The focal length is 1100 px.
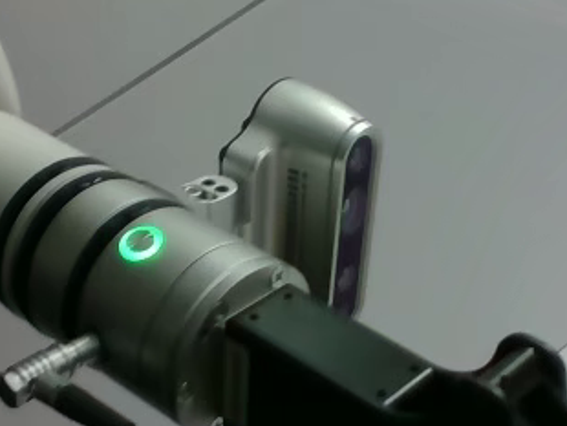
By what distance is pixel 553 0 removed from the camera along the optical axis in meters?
0.80

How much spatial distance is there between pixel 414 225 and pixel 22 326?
28.5 centimetres

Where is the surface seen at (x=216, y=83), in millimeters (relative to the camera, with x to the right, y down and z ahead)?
(-41, -79, 684)

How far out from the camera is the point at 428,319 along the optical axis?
2.673 ft

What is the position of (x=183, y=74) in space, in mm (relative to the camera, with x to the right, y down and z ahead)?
(-60, -83, 673)

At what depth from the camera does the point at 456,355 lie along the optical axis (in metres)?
0.84

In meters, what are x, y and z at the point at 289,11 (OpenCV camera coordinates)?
(0.004, -0.124, 0.697)

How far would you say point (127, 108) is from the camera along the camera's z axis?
0.66m

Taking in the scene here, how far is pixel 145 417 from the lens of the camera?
0.71 m

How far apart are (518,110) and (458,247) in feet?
0.35

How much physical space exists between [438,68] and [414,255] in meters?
0.13

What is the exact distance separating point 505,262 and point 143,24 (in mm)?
343

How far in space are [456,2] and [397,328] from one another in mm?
233

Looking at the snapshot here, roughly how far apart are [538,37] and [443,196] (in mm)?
133

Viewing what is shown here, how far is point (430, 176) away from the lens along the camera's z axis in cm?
78.2

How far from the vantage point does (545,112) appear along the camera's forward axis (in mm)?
823

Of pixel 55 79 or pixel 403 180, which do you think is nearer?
pixel 55 79

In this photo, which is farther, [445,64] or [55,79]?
[445,64]

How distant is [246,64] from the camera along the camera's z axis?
0.69 metres

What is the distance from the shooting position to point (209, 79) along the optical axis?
68.2 centimetres
